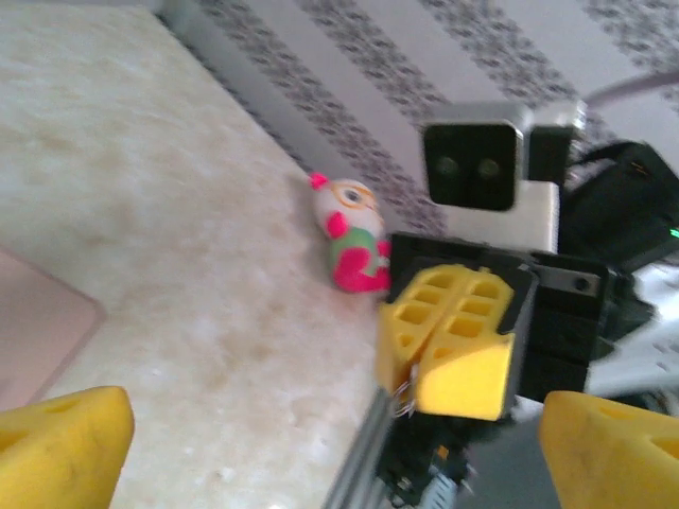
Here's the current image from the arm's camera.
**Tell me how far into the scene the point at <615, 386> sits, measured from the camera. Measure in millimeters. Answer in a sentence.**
From where the picture was taken, the point at <615, 386> is about 424 millimeters away.

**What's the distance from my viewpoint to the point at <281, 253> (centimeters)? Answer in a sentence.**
From where the picture was taken, the point at <281, 253> is about 59.0 centimeters away.

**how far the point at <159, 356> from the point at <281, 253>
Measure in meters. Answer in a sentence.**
A string stretched from the point at <159, 356> to the point at <281, 253> would measure 0.233 meters.

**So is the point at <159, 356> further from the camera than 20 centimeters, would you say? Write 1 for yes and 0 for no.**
1

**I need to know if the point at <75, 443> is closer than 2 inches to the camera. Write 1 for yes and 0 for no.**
0

